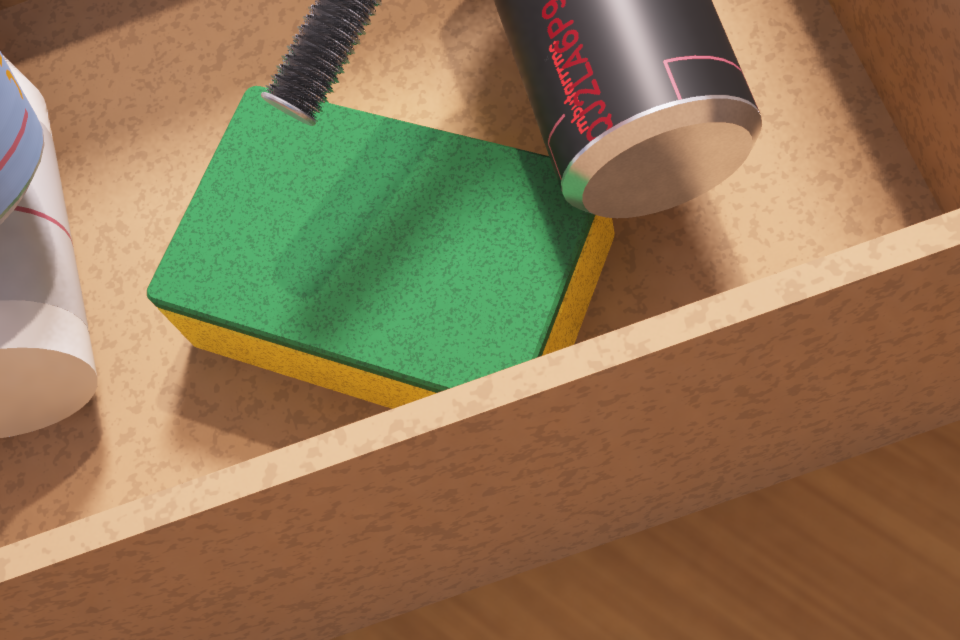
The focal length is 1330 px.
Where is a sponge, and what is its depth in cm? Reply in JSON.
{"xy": [377, 254], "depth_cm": 36.3}
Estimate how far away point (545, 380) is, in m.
0.253
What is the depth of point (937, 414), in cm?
34.6
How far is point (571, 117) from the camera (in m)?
0.323
